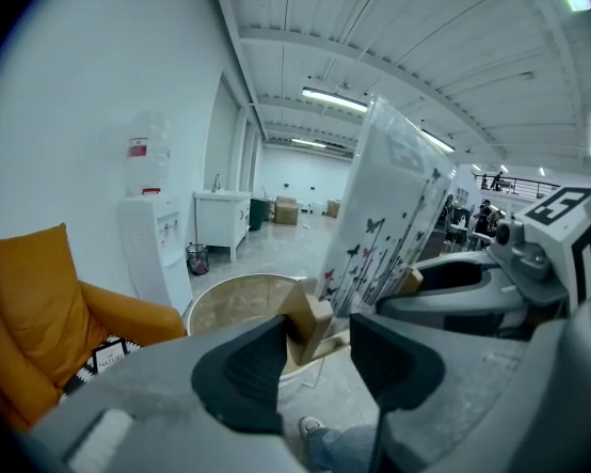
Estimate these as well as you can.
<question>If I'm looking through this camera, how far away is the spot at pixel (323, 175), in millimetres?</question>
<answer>about 5039mm</answer>
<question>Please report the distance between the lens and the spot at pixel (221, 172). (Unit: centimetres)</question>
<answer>about 275.3cm</answer>
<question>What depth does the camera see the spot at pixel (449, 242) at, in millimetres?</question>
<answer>about 3017mm</answer>
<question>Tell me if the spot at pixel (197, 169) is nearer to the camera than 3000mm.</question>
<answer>yes</answer>
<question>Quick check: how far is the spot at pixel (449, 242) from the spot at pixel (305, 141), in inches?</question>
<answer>about 197.1in</answer>
